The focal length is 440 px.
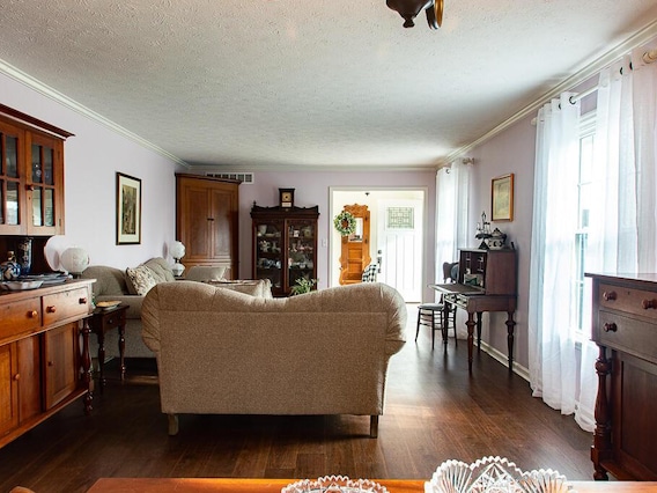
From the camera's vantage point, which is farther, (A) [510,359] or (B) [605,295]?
(A) [510,359]

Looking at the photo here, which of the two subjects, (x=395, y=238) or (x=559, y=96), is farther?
(x=395, y=238)

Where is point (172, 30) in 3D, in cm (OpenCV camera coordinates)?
(-91, -126, 258)

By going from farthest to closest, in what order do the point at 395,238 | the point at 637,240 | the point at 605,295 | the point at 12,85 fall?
the point at 395,238, the point at 12,85, the point at 637,240, the point at 605,295

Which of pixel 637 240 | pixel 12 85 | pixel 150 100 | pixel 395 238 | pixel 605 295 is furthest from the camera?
pixel 395 238

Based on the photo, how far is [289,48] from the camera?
282 centimetres

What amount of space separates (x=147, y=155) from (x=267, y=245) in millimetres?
2473

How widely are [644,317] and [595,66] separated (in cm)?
202

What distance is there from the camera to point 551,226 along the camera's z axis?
3472 mm

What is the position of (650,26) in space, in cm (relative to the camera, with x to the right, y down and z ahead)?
(179, -123, 250)

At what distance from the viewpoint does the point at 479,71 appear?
10.5 ft

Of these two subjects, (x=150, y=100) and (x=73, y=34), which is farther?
(x=150, y=100)

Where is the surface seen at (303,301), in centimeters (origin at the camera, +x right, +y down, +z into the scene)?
(-15, 33, 264)

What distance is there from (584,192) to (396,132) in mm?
2202

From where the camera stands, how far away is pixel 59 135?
307 centimetres

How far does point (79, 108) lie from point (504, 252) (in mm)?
4202

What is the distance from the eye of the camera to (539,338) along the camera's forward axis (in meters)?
3.61

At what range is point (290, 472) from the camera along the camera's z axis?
235 centimetres

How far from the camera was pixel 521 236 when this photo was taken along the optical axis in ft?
14.0

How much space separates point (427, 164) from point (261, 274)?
3315mm

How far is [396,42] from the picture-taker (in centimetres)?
272

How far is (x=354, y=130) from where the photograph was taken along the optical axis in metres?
4.95

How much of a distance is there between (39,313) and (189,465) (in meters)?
1.22
